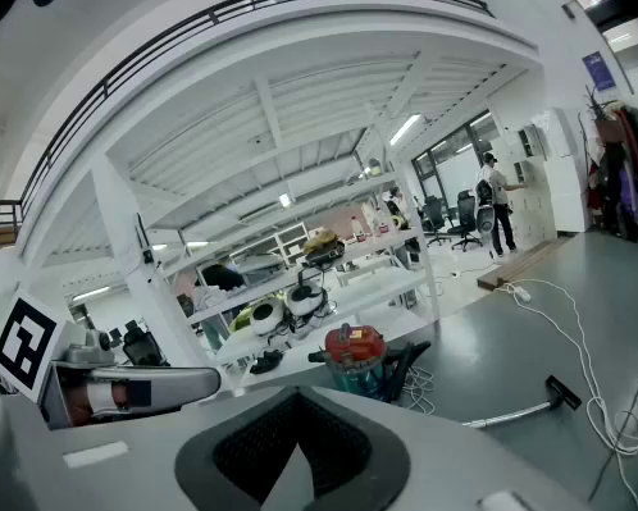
[request] What's the length of the vector from the spot at (204, 174) to the vacuum cleaner at (356, 352)?
[reply] 3.29 m
[request] Distance of the spot at (204, 174) from camera < 1.1 m? Write 1 for yes and 0 for no.
[reply] 0
[request] The vacuum cleaner at (356, 352): more than 1 m from the lens or not? Write 1 for yes and 0 for no.
[reply] 0
[request] Check if the spot at (172, 164) is closer to camera than the spot at (424, 167). Write 1 for yes and 0 for no.
[reply] 1
[request] The spot at (428, 324) is how far from the camera?
[reply] 1.42 m
[request] How far apart, point to point, are the spot at (428, 324) and the spot at (408, 281)?
[reply] 0.40 m
[request] depth of the spot at (264, 393)
[reply] 0.08 m
